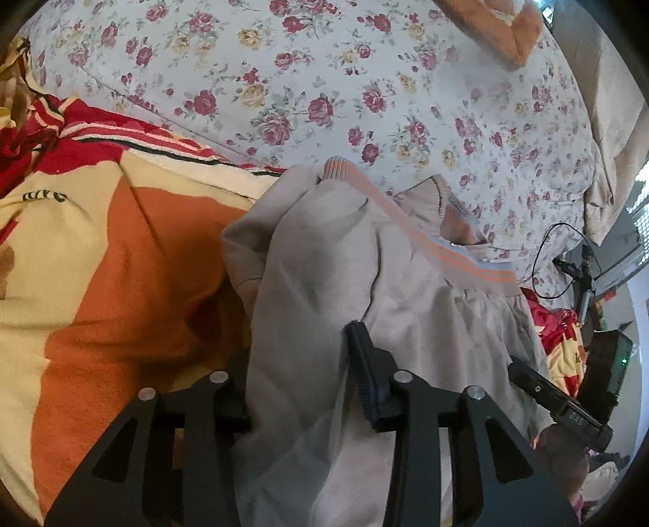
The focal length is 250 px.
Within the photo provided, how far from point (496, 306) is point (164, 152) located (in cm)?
39.0

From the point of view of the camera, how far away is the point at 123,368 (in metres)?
0.086

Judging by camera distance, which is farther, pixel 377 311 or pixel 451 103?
pixel 451 103

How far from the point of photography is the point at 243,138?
0.687 ft

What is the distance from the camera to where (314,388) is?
0.085m

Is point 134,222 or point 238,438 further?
point 134,222

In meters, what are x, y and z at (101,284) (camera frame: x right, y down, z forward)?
(-0.115, 0.010, 0.099)

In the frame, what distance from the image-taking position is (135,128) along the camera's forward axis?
0.572 feet

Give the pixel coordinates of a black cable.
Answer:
(534, 266)

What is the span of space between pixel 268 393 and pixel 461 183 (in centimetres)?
32.7

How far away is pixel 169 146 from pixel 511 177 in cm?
49.3

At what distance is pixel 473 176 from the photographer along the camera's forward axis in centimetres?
27.6

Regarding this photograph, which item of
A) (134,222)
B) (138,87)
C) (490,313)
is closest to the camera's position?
(134,222)

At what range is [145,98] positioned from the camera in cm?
16.2

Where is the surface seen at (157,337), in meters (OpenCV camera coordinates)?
(-0.076, 0.035, 0.102)

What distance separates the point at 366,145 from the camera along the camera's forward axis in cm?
23.2

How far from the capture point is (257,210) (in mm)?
140

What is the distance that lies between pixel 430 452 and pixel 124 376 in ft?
0.411
